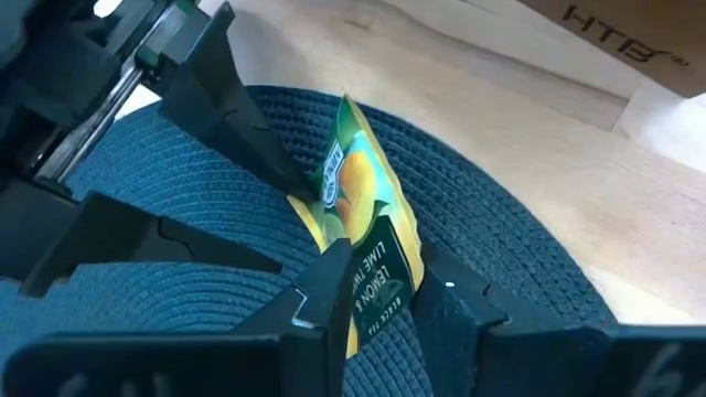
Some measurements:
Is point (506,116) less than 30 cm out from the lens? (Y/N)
Y

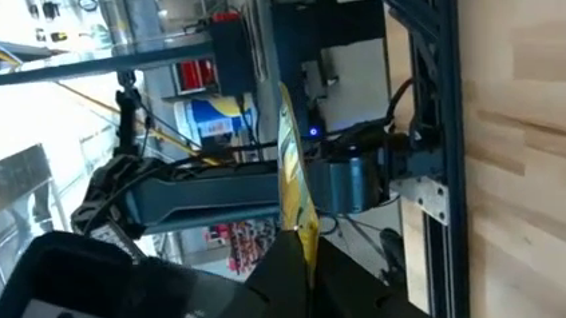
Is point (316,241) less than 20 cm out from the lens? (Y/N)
Y

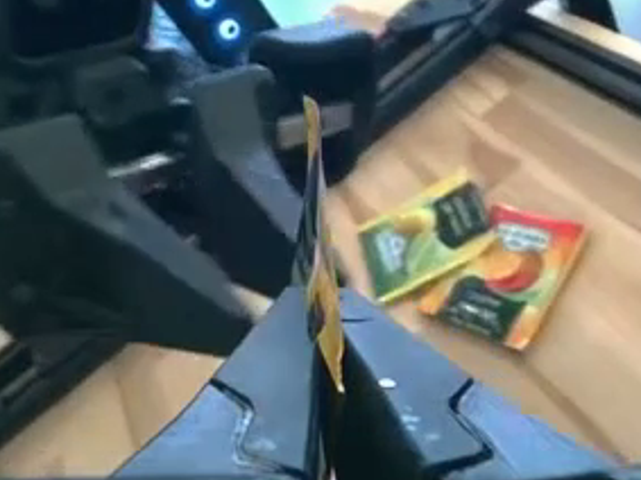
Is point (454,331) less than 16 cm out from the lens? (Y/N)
N

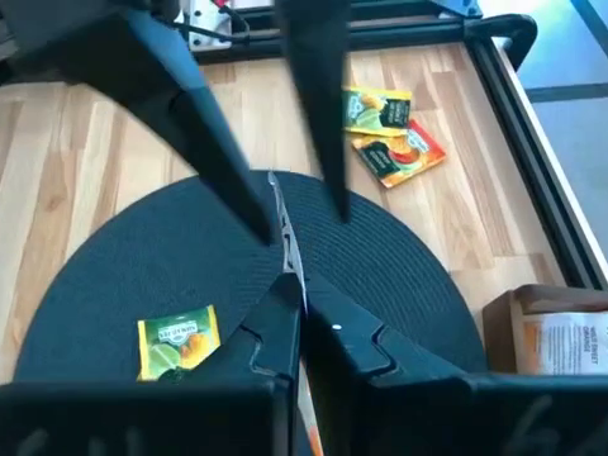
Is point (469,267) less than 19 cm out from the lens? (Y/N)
N

